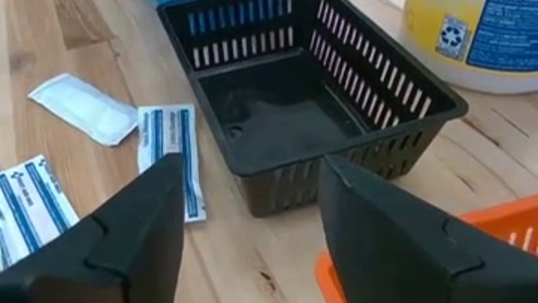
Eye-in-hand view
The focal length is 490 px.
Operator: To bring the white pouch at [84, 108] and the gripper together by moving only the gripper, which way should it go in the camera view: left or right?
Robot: left
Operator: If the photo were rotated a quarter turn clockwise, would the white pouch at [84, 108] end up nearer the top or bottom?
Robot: top
